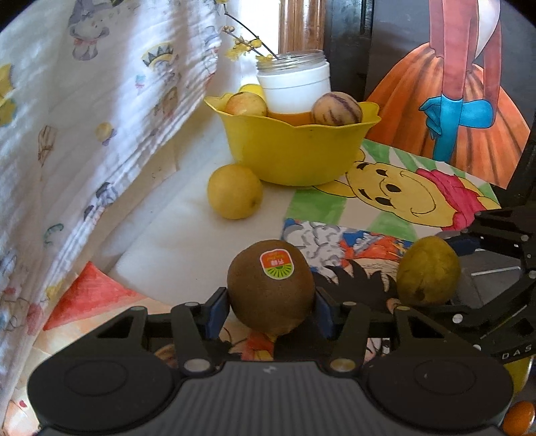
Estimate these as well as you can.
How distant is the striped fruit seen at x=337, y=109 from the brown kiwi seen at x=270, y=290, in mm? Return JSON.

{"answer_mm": 176}

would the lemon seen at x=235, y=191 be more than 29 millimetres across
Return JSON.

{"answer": true}

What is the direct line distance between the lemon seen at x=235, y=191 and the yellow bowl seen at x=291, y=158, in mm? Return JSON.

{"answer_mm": 70}

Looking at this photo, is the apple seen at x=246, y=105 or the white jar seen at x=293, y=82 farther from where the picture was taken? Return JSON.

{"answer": "apple"}

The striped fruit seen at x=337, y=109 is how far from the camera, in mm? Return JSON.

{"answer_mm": 206}

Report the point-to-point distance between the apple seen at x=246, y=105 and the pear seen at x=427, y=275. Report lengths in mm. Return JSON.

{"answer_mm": 250}

